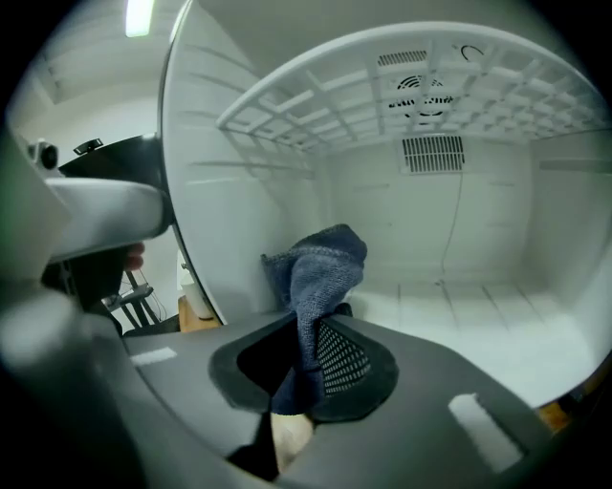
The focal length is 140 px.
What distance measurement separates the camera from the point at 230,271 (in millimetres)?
97

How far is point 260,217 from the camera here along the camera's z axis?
12.2 centimetres

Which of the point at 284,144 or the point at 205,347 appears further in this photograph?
the point at 284,144

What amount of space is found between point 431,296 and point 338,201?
0.192 metres

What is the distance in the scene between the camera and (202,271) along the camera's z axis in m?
0.080

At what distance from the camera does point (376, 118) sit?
0.107 m

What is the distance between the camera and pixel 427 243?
186 mm

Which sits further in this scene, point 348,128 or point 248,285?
point 348,128

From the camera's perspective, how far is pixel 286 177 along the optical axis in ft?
0.498

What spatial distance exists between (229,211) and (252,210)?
2.2cm

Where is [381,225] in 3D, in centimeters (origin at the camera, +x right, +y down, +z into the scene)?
(11.3, -2.5, 21.3)

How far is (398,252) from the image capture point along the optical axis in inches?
8.36

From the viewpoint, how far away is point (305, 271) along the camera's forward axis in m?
0.104

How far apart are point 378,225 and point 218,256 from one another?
21.5 cm

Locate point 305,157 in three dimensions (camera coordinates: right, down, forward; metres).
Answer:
(-0.005, -0.119, 0.187)

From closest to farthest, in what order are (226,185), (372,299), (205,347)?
1. (205,347)
2. (226,185)
3. (372,299)

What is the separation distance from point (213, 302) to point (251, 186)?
9.4 centimetres

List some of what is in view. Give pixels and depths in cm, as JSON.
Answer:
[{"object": "fridge", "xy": [239, 210], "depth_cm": 10.3}, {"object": "cloth", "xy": [323, 264], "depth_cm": 10.4}]
